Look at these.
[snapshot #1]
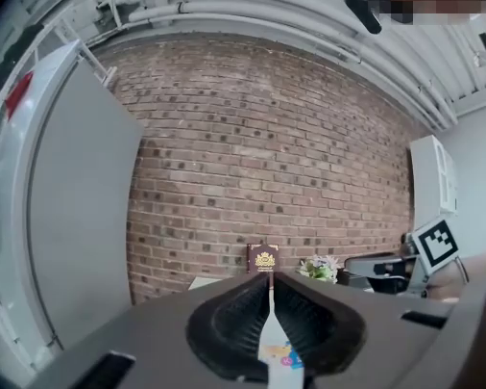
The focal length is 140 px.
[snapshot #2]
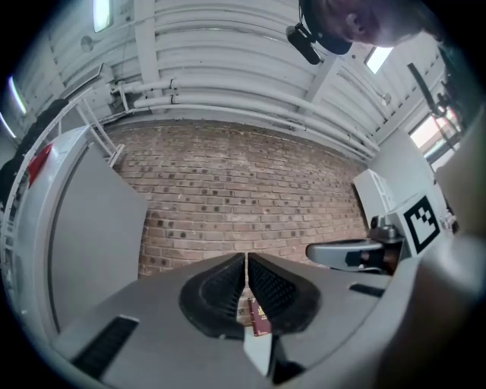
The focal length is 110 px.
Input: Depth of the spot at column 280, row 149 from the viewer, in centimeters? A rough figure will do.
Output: about 114 centimeters
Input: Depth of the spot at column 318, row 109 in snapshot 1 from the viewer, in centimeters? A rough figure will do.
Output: about 83 centimeters
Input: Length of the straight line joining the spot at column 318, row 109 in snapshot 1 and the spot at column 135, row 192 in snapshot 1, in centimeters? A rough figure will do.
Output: about 125 centimeters
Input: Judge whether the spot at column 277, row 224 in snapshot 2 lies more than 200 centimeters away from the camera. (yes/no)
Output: no
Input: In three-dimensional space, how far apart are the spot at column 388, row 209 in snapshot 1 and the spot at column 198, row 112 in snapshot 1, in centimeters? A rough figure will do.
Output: about 153 centimeters
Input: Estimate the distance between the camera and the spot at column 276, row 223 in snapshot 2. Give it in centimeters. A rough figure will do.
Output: about 78 centimeters
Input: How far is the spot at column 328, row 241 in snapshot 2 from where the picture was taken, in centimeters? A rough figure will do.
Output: about 80 centimeters
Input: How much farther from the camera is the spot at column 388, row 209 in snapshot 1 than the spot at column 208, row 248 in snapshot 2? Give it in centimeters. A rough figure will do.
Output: 16 centimeters
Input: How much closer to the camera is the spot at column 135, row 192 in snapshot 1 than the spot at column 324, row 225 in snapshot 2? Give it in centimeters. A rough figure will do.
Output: 12 centimeters
